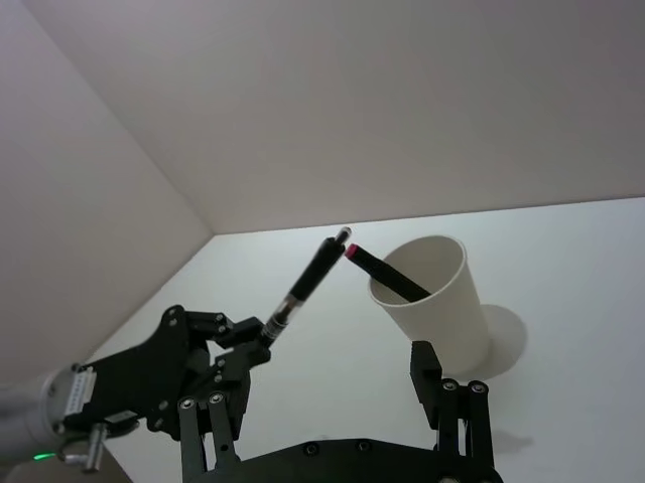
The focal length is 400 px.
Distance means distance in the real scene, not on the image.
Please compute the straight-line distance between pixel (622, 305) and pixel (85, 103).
0.960 m.
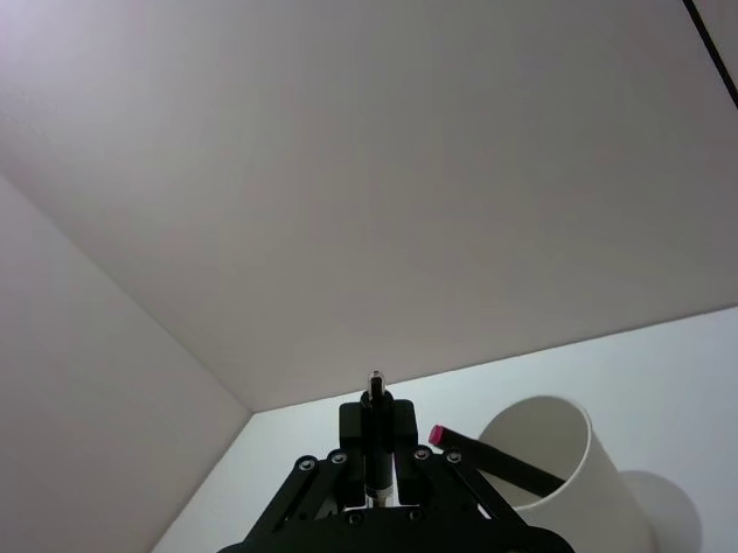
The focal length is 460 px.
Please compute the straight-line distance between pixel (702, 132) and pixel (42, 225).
0.943 m.
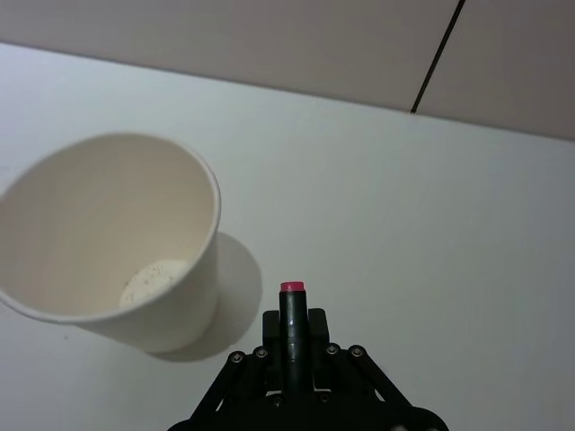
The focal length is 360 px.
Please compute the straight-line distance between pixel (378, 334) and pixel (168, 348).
0.132 m.
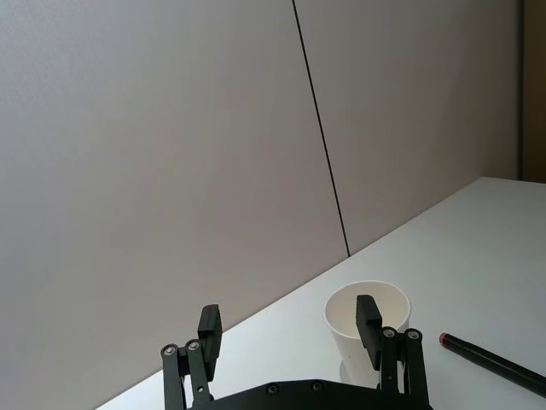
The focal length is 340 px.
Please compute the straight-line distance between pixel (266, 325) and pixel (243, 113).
0.320 m.
